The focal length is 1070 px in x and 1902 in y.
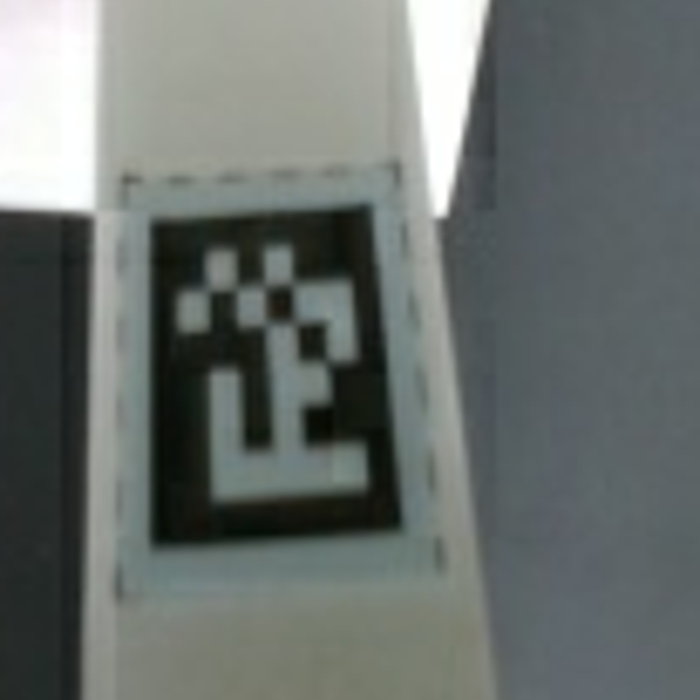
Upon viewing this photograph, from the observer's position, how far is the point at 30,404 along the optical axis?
24.1cm

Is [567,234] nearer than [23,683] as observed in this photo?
Yes

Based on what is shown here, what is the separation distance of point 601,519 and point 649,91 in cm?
7.8

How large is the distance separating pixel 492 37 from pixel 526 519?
0.289 ft

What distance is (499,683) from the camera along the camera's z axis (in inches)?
12.14

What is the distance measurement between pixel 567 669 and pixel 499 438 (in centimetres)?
6.3

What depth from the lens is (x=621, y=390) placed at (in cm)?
26.4

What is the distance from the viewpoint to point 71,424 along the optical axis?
24.6 centimetres

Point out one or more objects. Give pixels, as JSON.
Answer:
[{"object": "tagged leg", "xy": [295, 485]}]

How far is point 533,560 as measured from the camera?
0.941 ft

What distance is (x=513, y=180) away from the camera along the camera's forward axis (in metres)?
0.232

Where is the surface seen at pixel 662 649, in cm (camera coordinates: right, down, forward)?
(8.7, 4.7, 31.0)

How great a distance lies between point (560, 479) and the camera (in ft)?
0.900

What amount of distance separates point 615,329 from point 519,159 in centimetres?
4.0

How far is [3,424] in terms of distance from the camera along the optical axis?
0.796 feet

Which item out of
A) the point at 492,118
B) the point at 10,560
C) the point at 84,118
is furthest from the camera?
the point at 10,560

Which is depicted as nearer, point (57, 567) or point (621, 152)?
point (621, 152)

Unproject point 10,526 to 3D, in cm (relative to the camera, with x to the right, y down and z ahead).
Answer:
(-8.4, 2.4, 25.7)
